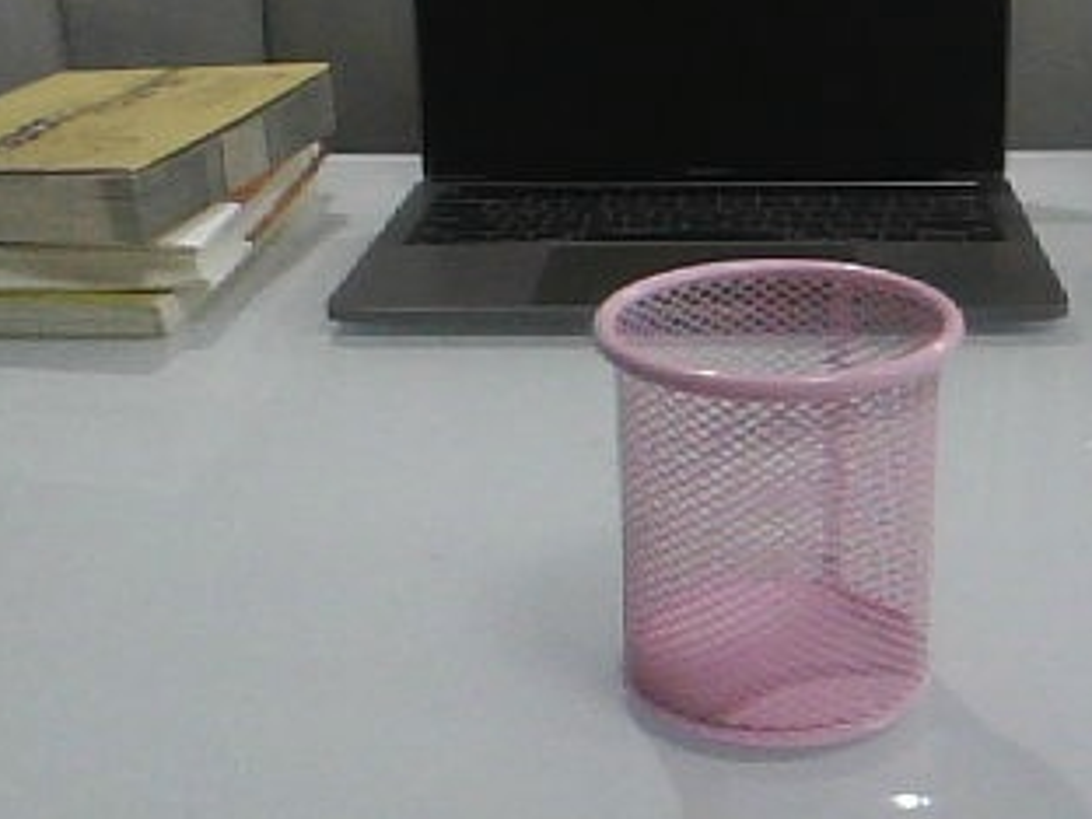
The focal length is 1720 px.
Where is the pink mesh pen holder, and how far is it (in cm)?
(782, 421), 38.5 cm
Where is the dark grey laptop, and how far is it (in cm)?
(673, 12), 86.9 cm
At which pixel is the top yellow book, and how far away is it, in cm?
(92, 173), 68.2 cm
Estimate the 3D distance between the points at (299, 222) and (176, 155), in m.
0.125
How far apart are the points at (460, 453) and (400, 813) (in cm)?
21.6
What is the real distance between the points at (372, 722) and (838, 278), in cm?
16.7
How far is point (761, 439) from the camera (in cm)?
38.8
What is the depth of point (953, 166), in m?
0.877
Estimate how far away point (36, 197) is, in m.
0.681
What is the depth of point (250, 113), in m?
0.791
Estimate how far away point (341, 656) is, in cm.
47.2
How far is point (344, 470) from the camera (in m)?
0.584
